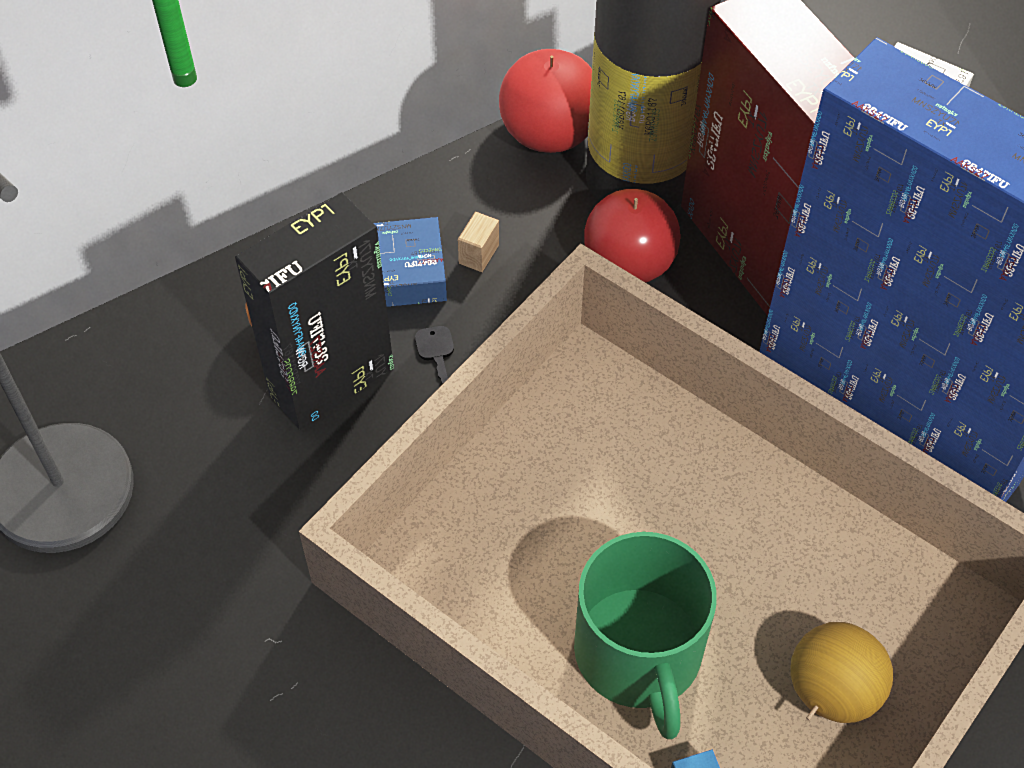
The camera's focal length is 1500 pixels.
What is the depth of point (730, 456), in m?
1.071
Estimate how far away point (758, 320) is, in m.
1.141
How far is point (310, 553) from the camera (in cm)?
97.4
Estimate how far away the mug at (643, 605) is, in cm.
97.7
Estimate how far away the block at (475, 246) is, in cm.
117.3
